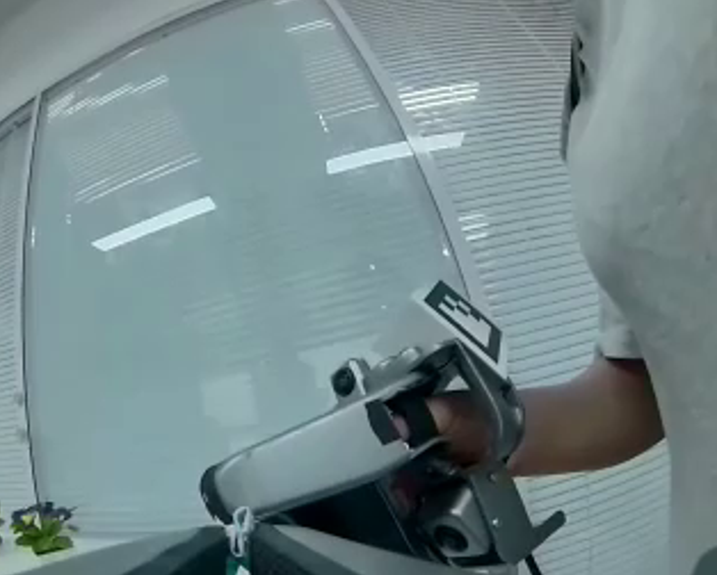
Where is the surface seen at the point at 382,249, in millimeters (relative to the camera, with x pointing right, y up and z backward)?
(49, 76, -723)

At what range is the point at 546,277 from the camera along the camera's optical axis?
28.34 inches

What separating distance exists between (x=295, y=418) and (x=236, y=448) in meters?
0.134

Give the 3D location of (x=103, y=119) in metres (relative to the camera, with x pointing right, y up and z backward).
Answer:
(-0.742, 0.577, -0.861)

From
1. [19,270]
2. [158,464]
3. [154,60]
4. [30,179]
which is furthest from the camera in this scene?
[154,60]

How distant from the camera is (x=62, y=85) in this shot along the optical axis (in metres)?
0.936

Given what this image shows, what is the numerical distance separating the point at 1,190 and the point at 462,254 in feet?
4.797

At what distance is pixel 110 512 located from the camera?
517mm

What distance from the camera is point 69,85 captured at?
36.89 inches

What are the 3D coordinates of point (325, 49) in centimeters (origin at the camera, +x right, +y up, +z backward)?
(-5.3, 66.9, -91.2)

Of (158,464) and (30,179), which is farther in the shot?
(30,179)

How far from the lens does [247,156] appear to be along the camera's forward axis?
2.606 ft

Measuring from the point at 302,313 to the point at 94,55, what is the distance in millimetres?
1280

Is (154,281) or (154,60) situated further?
(154,60)

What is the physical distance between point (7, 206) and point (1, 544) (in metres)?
1.067

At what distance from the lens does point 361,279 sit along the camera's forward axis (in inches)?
27.68

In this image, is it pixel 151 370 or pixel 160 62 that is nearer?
pixel 151 370

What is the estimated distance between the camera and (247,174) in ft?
2.551

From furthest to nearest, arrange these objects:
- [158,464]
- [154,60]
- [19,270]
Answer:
1. [154,60]
2. [19,270]
3. [158,464]

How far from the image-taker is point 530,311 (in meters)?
0.695

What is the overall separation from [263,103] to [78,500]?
110.7cm

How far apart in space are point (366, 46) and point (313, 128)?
1.077 ft

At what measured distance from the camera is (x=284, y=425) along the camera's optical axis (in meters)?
0.609
